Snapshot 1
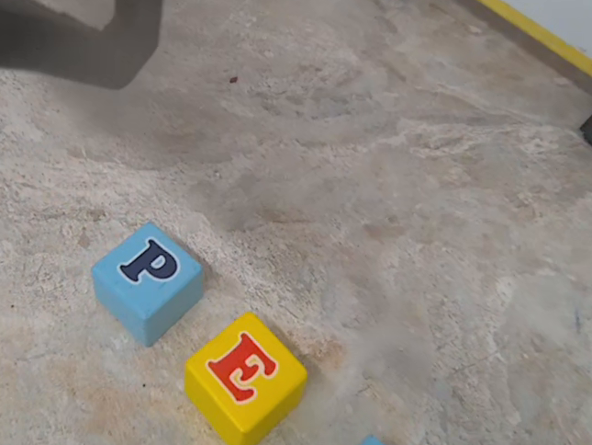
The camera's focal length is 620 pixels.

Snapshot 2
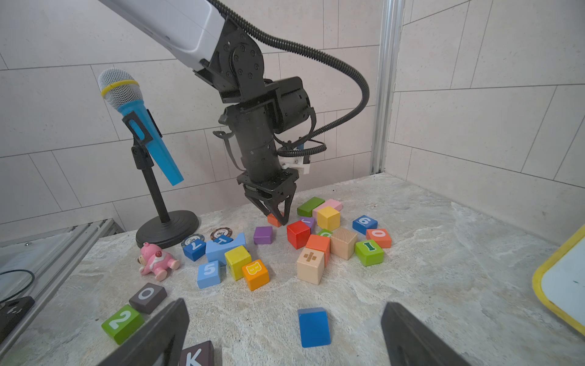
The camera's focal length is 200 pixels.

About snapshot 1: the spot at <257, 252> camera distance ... 25.2 cm
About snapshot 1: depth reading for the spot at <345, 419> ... 21.7 cm
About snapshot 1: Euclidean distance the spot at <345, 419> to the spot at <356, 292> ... 4.9 cm
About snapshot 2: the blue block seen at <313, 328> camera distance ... 21.9 cm
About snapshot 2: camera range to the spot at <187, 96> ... 46.6 cm
